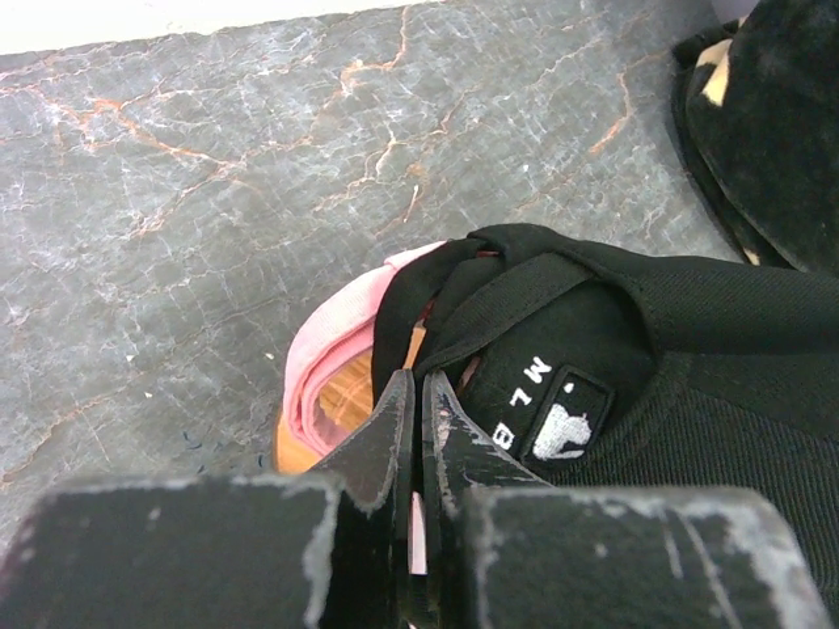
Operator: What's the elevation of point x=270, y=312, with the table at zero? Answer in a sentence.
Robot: Measured up from the table, point x=270, y=312 is at 0.0 cm.
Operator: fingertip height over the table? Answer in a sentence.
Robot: To bring its tips level with the table, the hand must descend 20.5 cm.
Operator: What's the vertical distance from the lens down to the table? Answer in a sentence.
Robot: The lens's height over the table is 34.3 cm.
